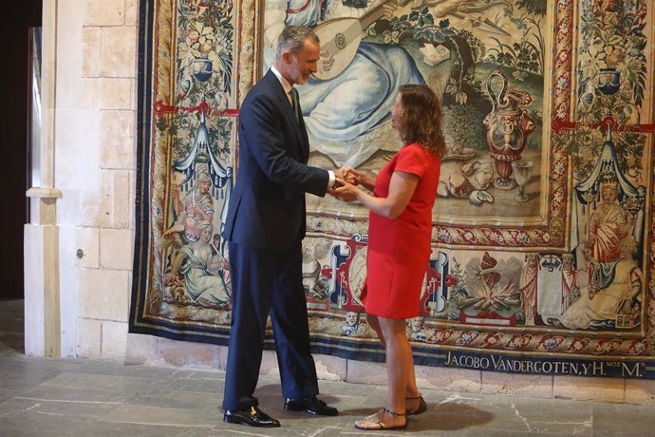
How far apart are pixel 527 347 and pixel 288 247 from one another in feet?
5.00

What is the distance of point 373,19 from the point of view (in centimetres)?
530

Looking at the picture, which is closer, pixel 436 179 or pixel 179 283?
pixel 436 179

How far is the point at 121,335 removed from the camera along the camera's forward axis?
19.2 ft

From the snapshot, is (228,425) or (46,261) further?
(46,261)

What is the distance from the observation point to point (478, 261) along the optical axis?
17.1 feet

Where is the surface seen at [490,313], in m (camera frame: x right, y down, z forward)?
(0.89, 0.52, 5.23)

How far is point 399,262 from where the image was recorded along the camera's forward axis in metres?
4.33

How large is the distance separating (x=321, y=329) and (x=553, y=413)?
1.39m

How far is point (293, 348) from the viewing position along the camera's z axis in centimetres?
475

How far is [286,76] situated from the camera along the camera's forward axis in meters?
4.57

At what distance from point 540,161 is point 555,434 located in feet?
4.83

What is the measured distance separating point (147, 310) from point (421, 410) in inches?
73.8

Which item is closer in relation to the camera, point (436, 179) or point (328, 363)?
point (436, 179)

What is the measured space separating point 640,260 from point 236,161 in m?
2.31

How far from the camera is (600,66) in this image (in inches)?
198

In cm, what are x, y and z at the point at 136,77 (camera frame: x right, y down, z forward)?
(-114, -84, 570)

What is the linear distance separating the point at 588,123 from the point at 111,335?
3.08 meters

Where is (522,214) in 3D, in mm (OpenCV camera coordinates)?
(1055, -23, 5156)

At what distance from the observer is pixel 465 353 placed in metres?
5.25

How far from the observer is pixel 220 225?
18.4ft
